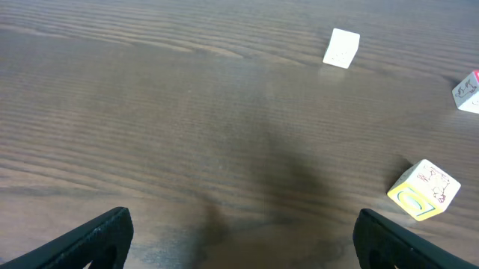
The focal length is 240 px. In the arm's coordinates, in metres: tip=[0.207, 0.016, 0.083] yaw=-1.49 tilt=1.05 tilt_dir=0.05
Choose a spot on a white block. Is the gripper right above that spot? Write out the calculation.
White block: pixel (465, 92)
Spot straight below the gripper: (233, 256)
Gap right in the image ~ 0.240 m
Gap up in the image ~ 0.156 m
Image right, in the arm's axes = (cos(yaw), sin(yaw)) = (cos(-1.49), sin(-1.49)) = (0.081, -0.997)
Image up, in the arm's axes = (-sin(yaw), cos(yaw)) = (0.997, 0.081)
Move = gap right * image right + gap up * image up = 0.240 * (0.081, -0.997) + 0.156 * (0.997, 0.081) = (0.175, -0.227) m
Target = tip + move = (0.207, 0.016) + (0.175, -0.227) = (0.382, -0.211) m
Distance to move = sqrt(0.175**2 + (-0.227)**2) = 0.287 m
Lined up (within 0.02 m)? 0.287 >= 0.02, so no
